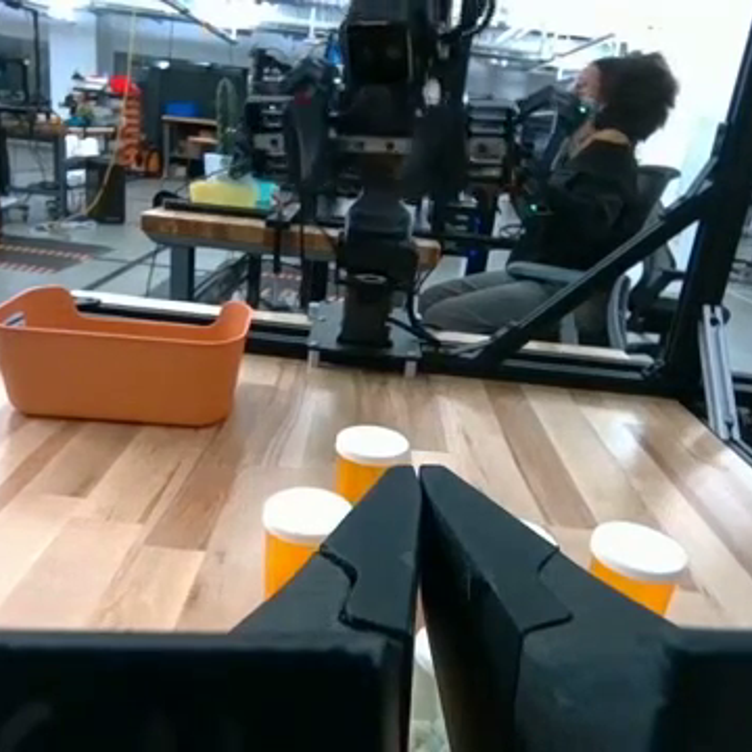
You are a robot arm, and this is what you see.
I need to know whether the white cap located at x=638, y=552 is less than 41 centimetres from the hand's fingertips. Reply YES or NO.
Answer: YES
